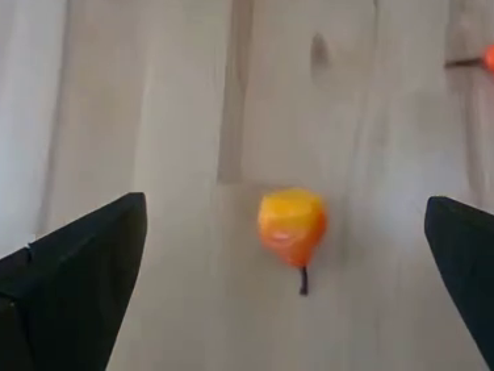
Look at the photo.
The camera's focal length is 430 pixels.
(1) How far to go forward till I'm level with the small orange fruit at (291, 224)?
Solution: Approx. 5.2 centimetres.
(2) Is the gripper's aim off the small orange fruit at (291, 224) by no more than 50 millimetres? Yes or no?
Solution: yes
